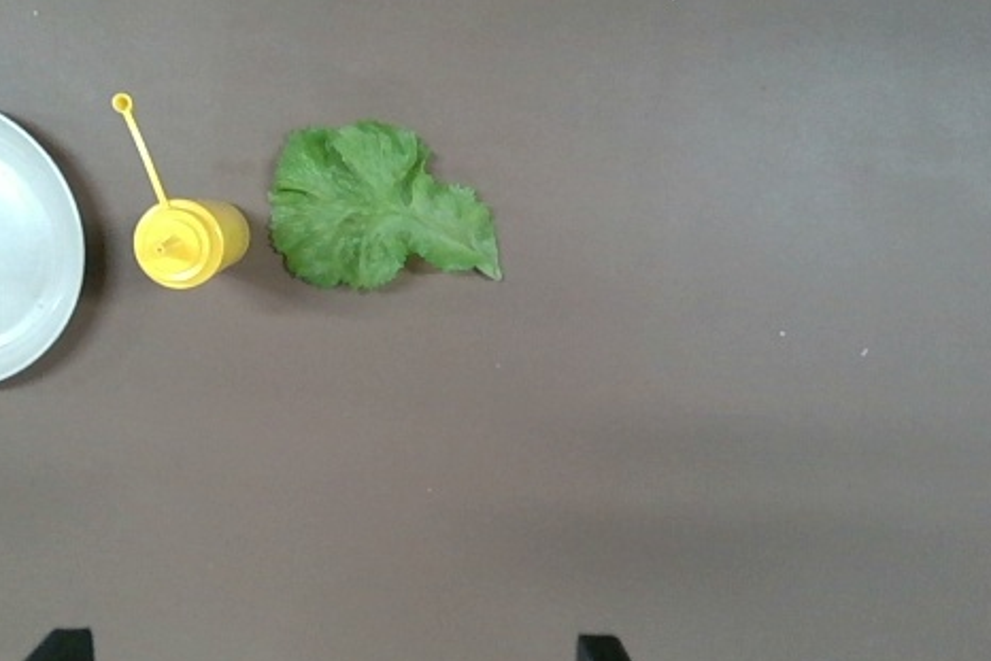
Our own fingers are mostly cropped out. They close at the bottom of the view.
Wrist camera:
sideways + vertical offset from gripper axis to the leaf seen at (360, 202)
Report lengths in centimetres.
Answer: left 1.0 centimetres; up 11.6 centimetres
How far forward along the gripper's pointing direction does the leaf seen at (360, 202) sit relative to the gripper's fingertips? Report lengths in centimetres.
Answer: approximately 41.8 centimetres
